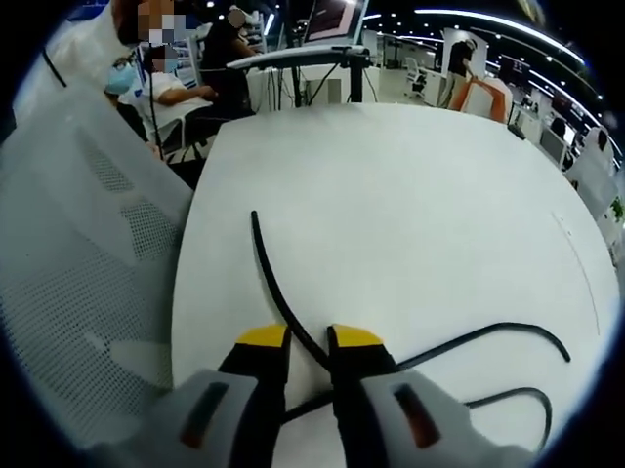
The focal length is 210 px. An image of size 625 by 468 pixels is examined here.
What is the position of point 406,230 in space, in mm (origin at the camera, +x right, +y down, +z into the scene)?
(86, -4, 172)

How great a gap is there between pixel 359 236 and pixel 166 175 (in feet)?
0.761

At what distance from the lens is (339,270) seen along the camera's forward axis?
0.152m

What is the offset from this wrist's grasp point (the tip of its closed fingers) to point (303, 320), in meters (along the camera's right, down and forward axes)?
(-0.010, -0.004, 0.004)

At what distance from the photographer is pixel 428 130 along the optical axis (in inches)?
12.73

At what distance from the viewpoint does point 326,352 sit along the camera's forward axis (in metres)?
0.115

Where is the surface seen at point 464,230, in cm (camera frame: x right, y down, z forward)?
(15.4, -0.4, 16.7)

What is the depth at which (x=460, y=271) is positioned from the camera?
14.1 centimetres

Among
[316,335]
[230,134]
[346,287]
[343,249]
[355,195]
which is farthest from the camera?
[230,134]

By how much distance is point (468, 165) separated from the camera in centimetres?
24.4

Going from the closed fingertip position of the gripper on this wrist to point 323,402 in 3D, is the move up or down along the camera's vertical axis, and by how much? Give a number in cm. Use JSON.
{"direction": "down", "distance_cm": 3.5}

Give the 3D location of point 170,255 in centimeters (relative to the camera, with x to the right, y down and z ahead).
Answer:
(-15.2, 2.3, 18.3)

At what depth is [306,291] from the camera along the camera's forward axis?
14.3cm

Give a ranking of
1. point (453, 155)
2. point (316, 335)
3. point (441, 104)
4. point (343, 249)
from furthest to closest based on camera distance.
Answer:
point (441, 104) > point (453, 155) > point (343, 249) > point (316, 335)

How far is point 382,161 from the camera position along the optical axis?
245mm

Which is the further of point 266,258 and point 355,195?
point 355,195

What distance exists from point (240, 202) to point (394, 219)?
0.513 feet

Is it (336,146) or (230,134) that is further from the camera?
(230,134)

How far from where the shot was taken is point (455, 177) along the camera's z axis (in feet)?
0.728

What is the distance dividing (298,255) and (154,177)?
19.1 cm

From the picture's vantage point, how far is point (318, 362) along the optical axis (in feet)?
0.355

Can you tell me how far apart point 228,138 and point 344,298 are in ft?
1.129

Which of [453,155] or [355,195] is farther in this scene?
[453,155]

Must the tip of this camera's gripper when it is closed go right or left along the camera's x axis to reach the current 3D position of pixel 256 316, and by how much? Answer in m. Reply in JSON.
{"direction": "left", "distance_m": 0.043}

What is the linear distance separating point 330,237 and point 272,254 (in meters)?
0.050

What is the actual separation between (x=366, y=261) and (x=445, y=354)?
96 mm

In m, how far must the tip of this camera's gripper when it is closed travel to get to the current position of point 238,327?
0.055
